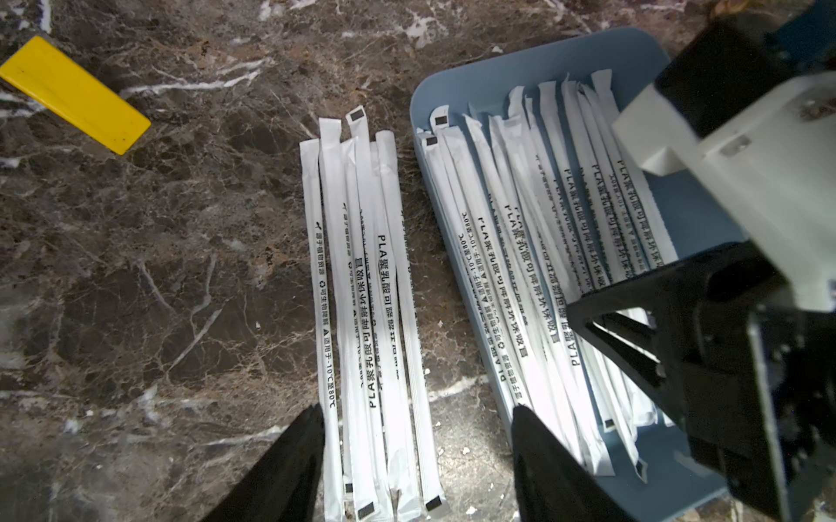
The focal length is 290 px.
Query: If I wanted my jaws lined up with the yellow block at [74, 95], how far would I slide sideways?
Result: left 20.2 cm
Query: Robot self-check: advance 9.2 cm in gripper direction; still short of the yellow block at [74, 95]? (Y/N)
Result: Y
